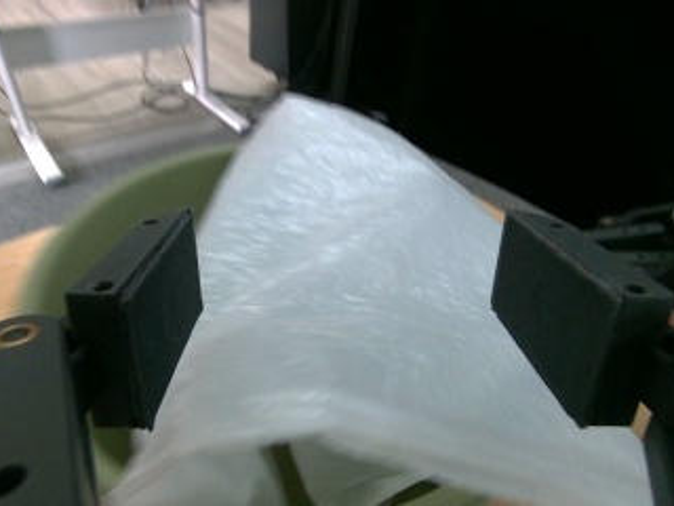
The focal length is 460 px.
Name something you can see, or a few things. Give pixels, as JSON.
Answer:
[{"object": "bag", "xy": [350, 283]}]

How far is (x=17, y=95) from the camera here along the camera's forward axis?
1.549m

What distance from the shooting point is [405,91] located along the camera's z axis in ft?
5.204

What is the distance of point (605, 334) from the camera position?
7.3cm

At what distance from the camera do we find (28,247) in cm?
45.4

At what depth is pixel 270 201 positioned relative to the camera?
21.3 centimetres

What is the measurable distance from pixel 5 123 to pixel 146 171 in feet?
6.434

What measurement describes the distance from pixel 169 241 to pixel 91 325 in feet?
0.090

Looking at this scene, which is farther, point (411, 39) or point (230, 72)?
point (230, 72)

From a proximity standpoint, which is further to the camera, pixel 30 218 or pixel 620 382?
pixel 30 218

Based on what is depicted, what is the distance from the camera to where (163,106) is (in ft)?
6.559

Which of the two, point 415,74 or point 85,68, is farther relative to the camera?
point 85,68

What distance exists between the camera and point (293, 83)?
6.296ft

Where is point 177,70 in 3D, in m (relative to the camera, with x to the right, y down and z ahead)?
(-0.805, -0.924, 2.281)

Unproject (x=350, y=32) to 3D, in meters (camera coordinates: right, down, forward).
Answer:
(0.045, -0.729, 1.510)

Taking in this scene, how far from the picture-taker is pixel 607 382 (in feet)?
0.248

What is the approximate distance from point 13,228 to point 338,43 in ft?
3.919

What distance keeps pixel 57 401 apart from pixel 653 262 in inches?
10.95
